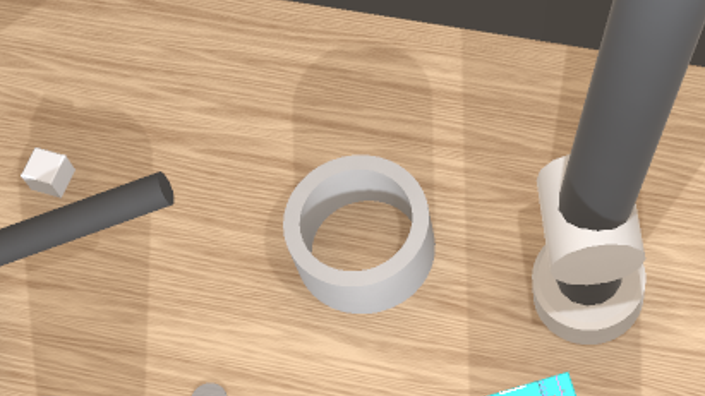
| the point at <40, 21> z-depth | 112.7 centimetres |
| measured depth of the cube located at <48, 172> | 103.7 centimetres |
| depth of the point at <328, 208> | 100.9 centimetres |
